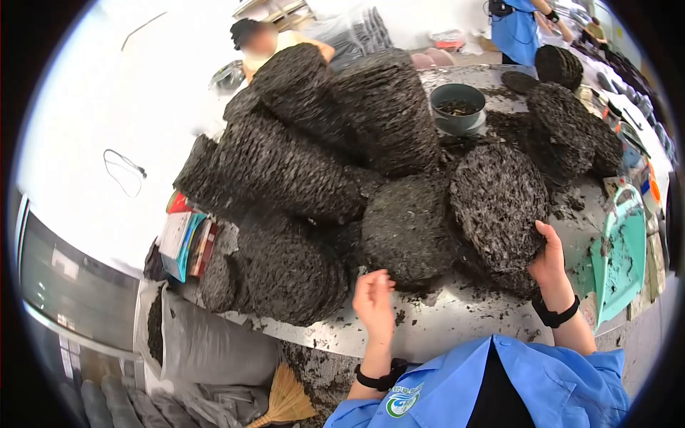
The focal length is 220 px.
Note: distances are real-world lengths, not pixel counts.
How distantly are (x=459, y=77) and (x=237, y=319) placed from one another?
1359 millimetres

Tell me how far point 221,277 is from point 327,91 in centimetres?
62.0

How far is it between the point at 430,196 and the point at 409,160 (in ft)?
0.511

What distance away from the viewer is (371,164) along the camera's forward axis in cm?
57.5

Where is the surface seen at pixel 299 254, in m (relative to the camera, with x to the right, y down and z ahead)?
(-0.112, 0.073, 0.476)

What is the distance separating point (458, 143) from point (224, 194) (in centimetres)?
74.1

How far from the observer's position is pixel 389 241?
41.8 centimetres

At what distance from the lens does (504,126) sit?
56.0 cm

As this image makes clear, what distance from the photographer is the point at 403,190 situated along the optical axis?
41.7 centimetres

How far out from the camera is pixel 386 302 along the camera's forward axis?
1.145 ft

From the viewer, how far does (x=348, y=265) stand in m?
0.583

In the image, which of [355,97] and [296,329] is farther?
[296,329]

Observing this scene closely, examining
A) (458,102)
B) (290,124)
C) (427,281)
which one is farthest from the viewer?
(458,102)

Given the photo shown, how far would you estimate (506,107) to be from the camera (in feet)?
1.932

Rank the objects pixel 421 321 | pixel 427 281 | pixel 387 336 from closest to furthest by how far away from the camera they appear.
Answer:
pixel 387 336
pixel 427 281
pixel 421 321

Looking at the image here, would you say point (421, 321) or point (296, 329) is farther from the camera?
point (296, 329)

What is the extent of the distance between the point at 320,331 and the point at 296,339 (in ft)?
0.290

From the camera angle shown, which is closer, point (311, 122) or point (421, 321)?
point (421, 321)

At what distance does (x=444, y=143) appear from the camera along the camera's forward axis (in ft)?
2.003

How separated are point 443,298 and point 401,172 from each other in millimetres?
329

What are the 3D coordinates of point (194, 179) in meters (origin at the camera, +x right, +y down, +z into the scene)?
(-0.458, -0.124, 0.526)

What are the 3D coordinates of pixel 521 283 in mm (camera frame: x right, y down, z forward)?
(371, 135, 357)

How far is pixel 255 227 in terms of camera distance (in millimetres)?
628
